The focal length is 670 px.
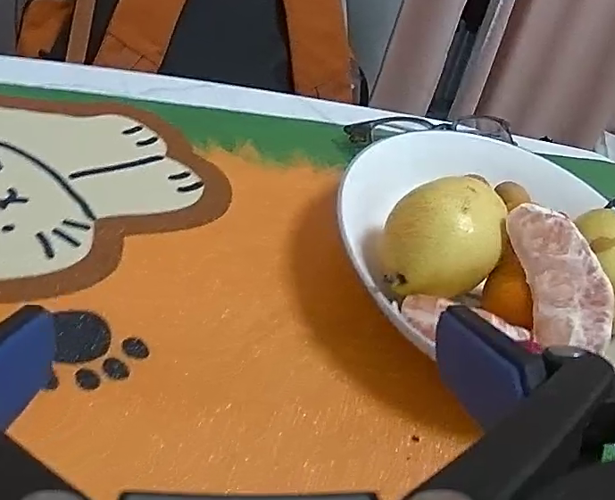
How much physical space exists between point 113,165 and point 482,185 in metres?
0.213

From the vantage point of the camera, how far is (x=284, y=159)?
0.428 meters

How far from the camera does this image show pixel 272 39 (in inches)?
25.96

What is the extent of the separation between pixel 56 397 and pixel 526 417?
0.231 metres

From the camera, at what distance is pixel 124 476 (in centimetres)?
25.1

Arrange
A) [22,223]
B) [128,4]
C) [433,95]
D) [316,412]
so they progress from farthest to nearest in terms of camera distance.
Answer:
[433,95]
[128,4]
[22,223]
[316,412]

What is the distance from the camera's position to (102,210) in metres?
0.355

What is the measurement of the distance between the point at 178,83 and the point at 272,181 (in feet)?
0.401

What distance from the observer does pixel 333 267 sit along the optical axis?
14.47 inches

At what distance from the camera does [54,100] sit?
0.415m

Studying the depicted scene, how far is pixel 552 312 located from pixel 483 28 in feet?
4.874

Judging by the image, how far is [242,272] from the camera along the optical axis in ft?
1.146

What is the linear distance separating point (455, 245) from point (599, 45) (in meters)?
1.628

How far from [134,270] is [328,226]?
12.0 cm

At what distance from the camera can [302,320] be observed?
0.335 meters

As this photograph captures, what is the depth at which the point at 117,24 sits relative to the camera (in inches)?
24.37

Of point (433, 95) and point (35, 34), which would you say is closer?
point (35, 34)

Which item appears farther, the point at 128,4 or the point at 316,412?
the point at 128,4

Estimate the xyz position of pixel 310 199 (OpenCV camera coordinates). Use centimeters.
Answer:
(0.2, -3.1, 40.6)

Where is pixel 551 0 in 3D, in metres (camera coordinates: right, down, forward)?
(0.641, -0.619, 1.545)

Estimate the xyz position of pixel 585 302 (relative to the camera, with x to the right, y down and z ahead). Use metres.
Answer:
(0.138, 0.029, 0.312)

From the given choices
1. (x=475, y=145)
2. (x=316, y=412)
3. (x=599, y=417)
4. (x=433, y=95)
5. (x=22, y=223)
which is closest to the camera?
(x=599, y=417)
